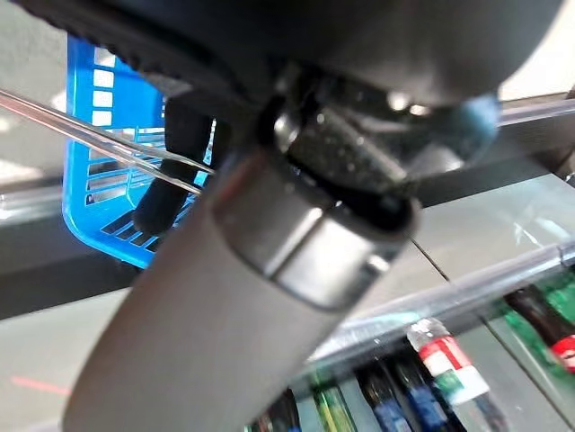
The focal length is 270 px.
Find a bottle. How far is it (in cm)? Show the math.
Position in the image: (464, 387)
Endpoints: (440, 389), (475, 368)
Size in the image = sqrt((475 - 440)^2 + (389 - 368)^2) = 41 px
Actual size: about 5.8 cm
Depth = focal length * actual size / size in the image = 270 * 5.8 / 41 = 38.2 cm
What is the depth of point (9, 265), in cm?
53.7
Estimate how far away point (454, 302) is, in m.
0.44
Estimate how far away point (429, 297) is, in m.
0.43
